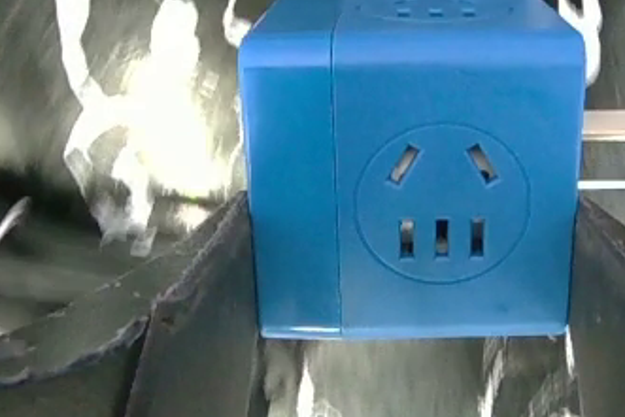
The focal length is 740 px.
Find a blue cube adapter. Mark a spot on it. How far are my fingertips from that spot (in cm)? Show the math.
Where the fingertips would meet: pixel (415, 210), depth ≈ 14.9 cm
Blue cube adapter: pixel (414, 116), depth ≈ 12.6 cm
Forward = object depth - fingertip depth = 12.6 - 14.9 = -2.3 cm
Right of the fingertips ≈ 0.0 cm
Down from the fingertips ≈ -1.9 cm
Straight-line distance = √(forward² + right² + down²) = √((-2.3)² + 0.0² + (-1.9)²) = 3.0 cm
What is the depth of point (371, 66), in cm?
12.3
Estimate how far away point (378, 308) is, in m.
0.14
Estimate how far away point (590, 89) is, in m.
0.21
